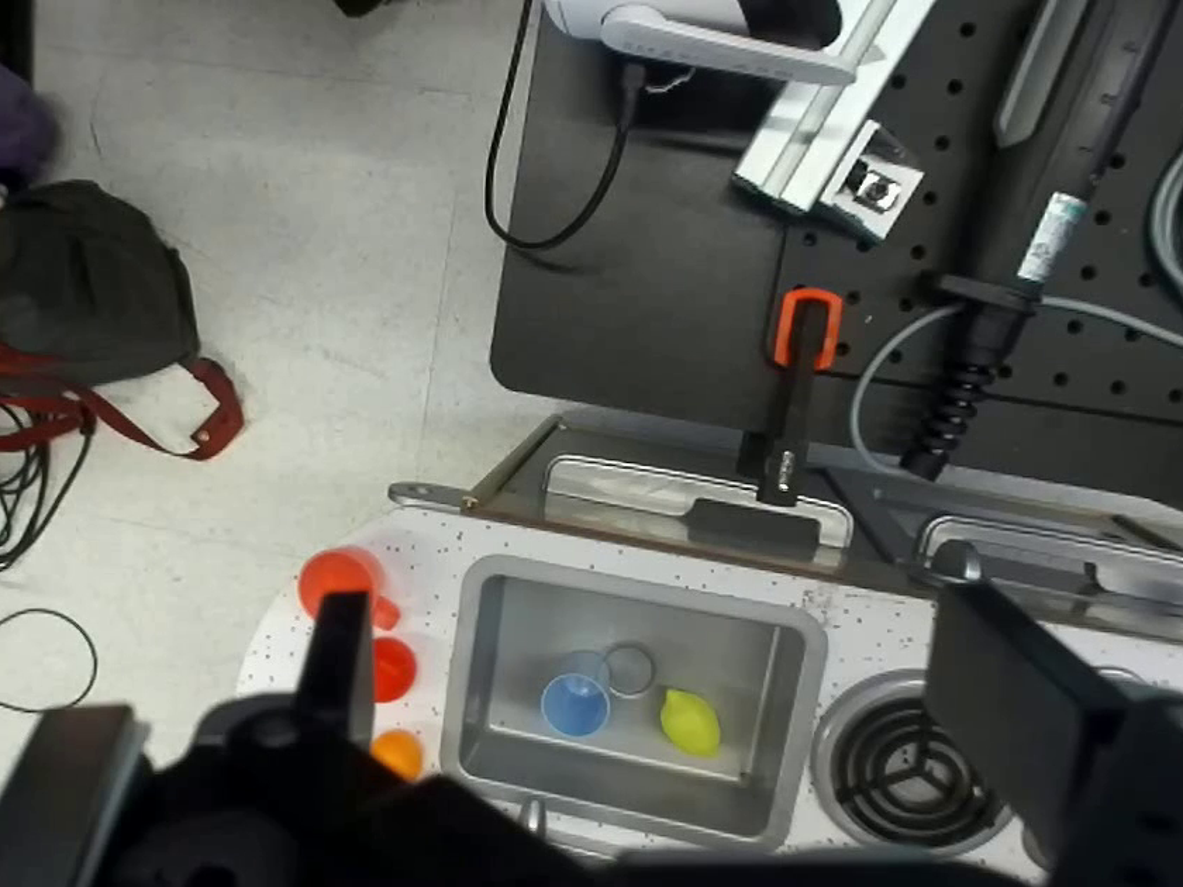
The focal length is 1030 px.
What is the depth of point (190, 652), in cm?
146.7
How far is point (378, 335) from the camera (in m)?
1.310
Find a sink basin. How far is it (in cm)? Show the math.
Location: (735, 649)
Edges: (453, 672), (810, 738)
Size in the image = √((810 - 453)² + (738 - 672)²) = 363 px
Real size ≈ 25.8 cm
Distance from the camera = focal length · real size / size in the image = 1030 · 25.8 / 363 = 73.2 cm
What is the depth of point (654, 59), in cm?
49.3
